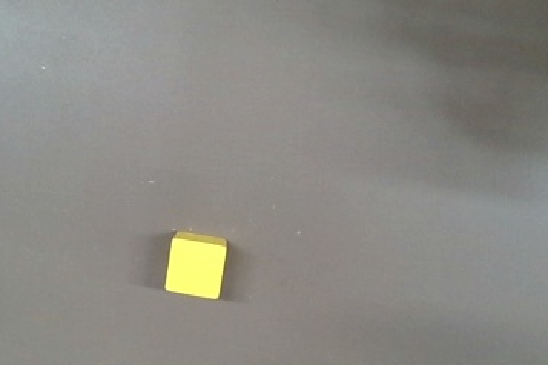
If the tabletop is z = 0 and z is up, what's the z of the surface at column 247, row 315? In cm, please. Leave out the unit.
0.0
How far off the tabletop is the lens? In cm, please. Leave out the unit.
57.4
